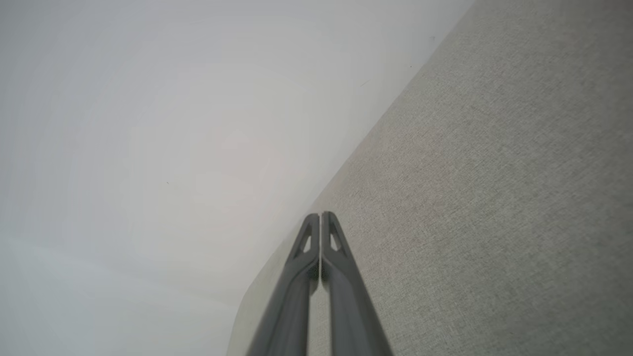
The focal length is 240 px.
Point 479,55 and point 579,64 differ in depth, and the closer of them is point 579,64.
Of point 555,162 and point 508,101, the one in front from the camera's view is point 555,162.
Checking point 516,328 against point 453,338, the farther from the camera turns out to be point 453,338.
From where the picture was taken, point 136,91 is about 49.9 cm away.
